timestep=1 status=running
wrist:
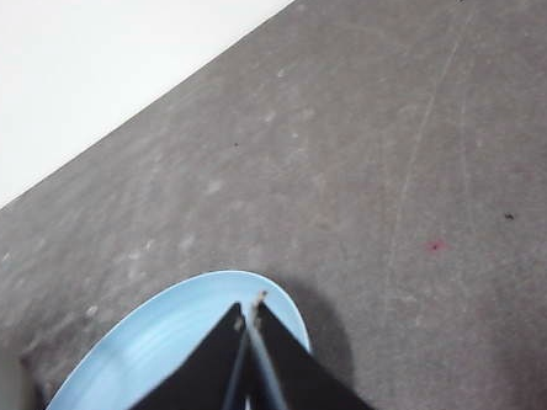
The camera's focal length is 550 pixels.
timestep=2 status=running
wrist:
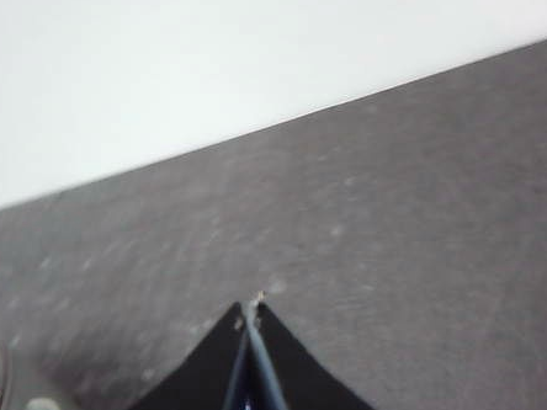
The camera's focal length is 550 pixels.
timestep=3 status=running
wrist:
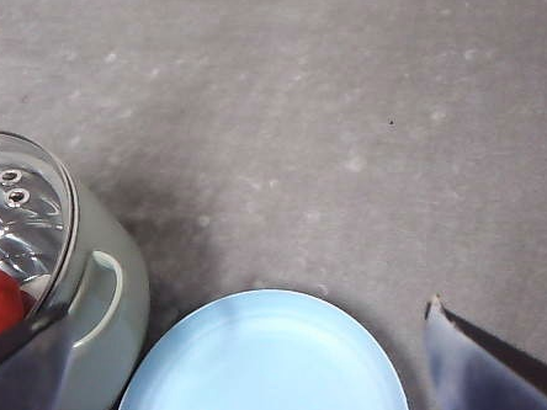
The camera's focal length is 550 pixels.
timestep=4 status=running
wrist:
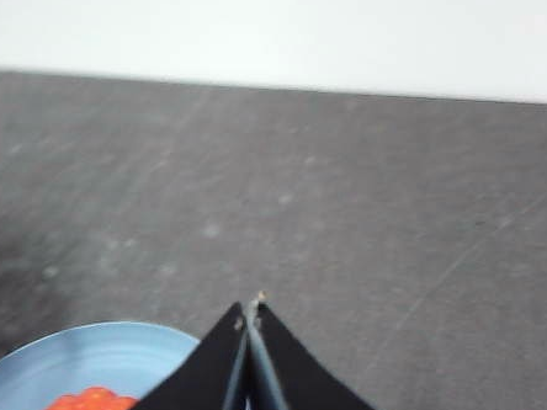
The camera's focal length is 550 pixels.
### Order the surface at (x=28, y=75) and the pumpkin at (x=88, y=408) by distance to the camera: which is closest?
The pumpkin at (x=88, y=408)

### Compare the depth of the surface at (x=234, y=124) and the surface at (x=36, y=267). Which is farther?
The surface at (x=234, y=124)

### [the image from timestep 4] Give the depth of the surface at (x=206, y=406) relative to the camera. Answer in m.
Around 0.082 m

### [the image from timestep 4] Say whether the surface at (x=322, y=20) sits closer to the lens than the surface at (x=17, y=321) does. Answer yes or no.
No

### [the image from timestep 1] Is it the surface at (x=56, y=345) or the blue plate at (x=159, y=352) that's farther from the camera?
The surface at (x=56, y=345)

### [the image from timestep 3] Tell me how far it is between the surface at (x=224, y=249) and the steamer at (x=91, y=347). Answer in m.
Around 0.176 m

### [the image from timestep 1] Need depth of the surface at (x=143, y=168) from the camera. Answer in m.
Around 0.619 m

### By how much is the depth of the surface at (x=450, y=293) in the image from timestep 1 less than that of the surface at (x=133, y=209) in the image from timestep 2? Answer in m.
0.495 m

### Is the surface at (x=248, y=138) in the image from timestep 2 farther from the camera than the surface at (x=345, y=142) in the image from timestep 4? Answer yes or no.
Yes

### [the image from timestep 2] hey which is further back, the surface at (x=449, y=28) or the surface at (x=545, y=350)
The surface at (x=449, y=28)

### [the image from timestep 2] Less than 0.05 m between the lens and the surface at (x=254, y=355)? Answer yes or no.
No

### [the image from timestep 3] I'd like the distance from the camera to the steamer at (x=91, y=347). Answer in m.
Around 0.317 m

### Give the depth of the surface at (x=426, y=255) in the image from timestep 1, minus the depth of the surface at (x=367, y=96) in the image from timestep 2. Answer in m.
-0.483 m

